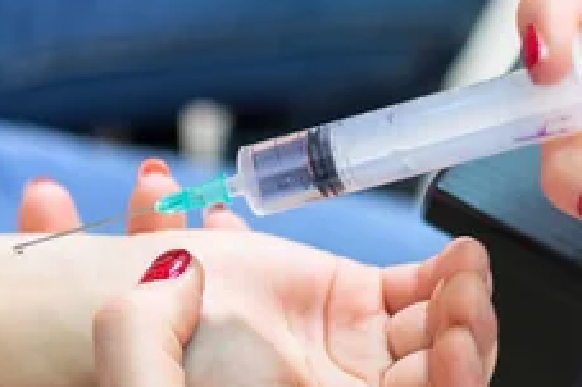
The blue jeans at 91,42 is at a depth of 71cm.
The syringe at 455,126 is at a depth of 48cm.
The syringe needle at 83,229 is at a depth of 52cm.
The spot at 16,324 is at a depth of 52cm.
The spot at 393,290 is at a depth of 52cm.
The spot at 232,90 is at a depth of 73cm.
